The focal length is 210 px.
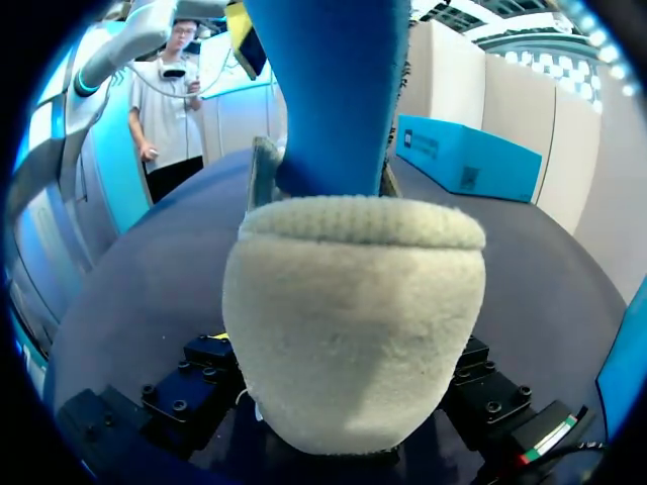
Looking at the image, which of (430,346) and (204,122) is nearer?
(430,346)

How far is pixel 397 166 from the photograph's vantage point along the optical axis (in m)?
0.511

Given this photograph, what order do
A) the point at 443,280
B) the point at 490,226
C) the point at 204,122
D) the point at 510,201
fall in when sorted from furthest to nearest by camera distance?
the point at 204,122, the point at 510,201, the point at 490,226, the point at 443,280

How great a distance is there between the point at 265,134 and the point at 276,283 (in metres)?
2.014

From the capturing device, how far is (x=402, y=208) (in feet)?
0.146

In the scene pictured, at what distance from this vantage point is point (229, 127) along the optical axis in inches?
59.01

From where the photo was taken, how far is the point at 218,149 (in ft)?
5.173

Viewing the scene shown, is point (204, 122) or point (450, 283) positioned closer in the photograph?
point (450, 283)

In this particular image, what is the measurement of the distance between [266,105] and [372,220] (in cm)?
200.1

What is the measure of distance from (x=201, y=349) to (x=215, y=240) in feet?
0.658

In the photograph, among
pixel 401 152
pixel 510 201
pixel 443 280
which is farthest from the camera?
pixel 401 152

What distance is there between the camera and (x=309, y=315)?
0.045m

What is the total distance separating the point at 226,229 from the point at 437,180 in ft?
1.371

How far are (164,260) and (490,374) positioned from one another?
1.006ft

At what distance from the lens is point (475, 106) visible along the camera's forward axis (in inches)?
52.34

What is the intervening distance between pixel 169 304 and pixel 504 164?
59.8 centimetres

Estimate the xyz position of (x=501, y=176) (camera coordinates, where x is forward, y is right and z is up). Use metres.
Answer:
(0.346, 0.362, 0.159)

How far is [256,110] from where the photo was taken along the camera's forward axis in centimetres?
148.0

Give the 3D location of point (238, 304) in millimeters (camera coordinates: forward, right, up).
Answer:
(49, -25, -14)

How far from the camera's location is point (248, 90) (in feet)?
4.370

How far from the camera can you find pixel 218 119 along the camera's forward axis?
1.412 meters

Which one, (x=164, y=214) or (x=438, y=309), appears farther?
(x=164, y=214)

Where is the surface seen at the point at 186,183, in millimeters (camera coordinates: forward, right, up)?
(452, -409, 177)
